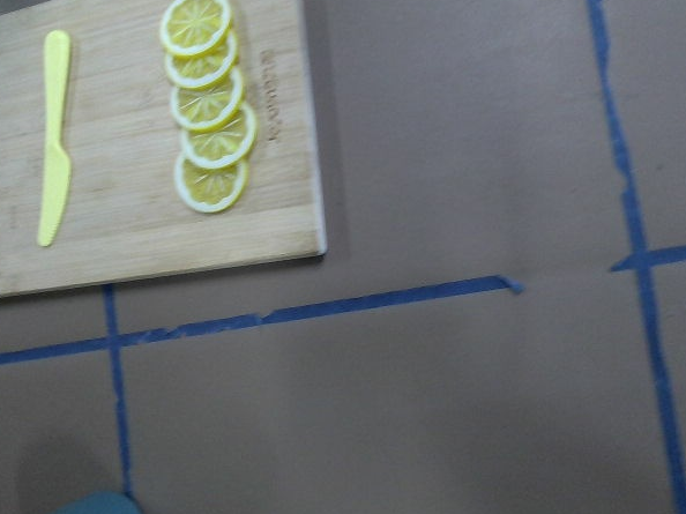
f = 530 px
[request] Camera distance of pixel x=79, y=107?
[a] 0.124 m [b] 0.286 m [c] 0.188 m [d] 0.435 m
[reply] d
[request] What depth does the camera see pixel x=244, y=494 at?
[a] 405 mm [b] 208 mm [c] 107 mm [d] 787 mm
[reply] a
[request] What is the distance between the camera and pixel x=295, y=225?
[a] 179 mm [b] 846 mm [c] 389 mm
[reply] c
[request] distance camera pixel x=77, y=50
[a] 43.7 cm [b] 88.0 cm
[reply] a
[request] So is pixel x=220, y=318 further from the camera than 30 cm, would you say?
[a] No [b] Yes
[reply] b
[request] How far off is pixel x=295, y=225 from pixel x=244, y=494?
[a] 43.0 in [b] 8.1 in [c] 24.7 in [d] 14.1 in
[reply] b
